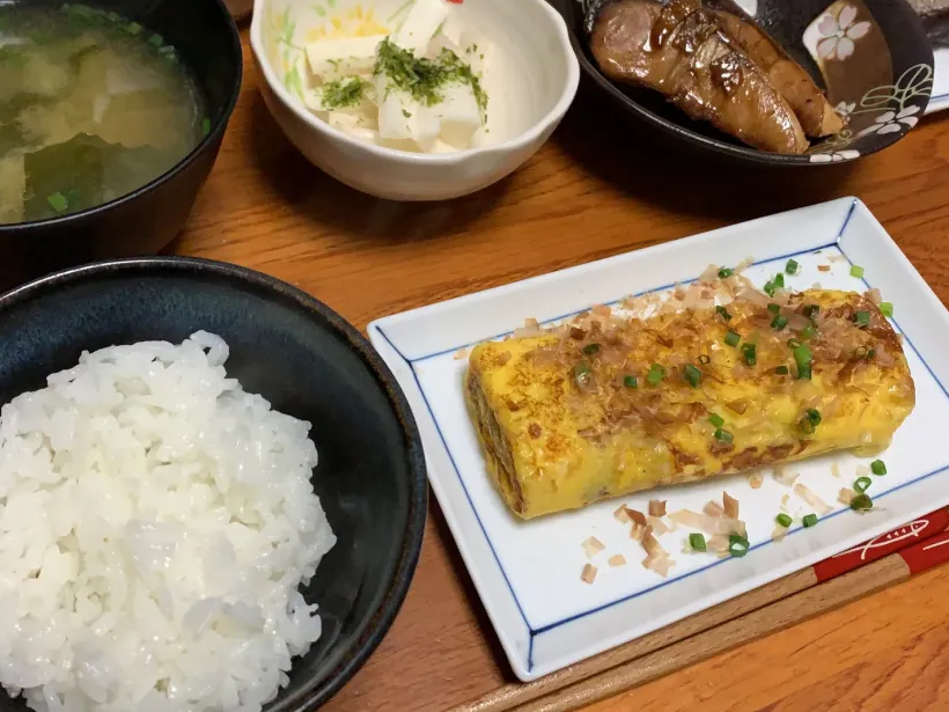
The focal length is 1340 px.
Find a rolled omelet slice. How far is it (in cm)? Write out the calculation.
Position in the image: (684, 397)
Endpoints: (476, 428), (906, 362)
Span in the image = √((906 - 476)² + (428 - 362)²) = 435 px
Real span ≈ 13.4 cm
Depth = focal length · real span / span in the image = 1340 · 13.4 / 435 = 41.3 cm
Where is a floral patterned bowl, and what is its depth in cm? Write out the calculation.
Position in the image: (377, 7)
Endpoints: (255, 7), (569, 102)
Span in the image = √((569 - 255)² + (102 - 7)²) = 328 px
Real span ≈ 11.4 cm
Depth = focal length · real span / span in the image = 1340 · 11.4 / 328 = 46.6 cm
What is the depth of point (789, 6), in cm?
54.3
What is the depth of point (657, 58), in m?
0.48
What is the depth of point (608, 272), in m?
0.45
